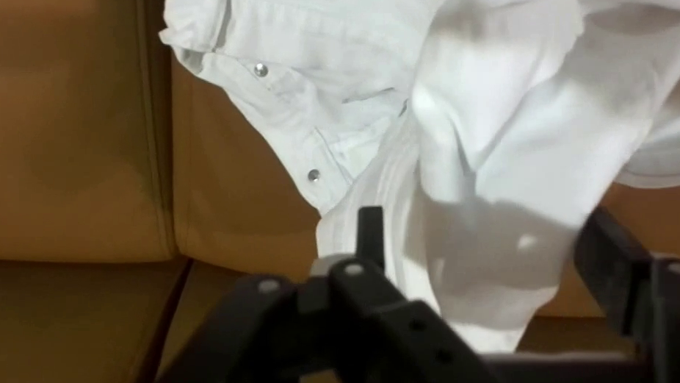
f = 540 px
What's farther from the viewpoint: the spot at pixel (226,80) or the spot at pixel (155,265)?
The spot at pixel (155,265).
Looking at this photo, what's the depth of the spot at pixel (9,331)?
51.8 centimeters.
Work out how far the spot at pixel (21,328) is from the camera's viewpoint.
52.2 centimeters.
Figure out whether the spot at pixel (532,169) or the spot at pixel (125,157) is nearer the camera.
The spot at pixel (532,169).
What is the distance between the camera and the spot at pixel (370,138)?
39.3 centimeters.
